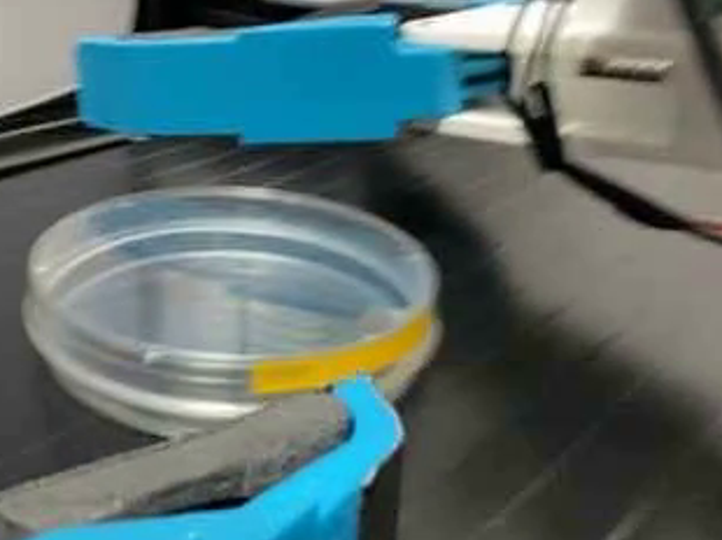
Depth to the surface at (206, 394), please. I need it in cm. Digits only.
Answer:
21.5
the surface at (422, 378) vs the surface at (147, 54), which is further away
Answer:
surface at (147, 54)
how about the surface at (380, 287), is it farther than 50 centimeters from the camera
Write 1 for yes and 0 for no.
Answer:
0
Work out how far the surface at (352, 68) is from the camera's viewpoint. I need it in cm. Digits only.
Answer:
30.6
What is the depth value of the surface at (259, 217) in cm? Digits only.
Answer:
30.3
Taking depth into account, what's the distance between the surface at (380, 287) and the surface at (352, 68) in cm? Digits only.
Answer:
6.9
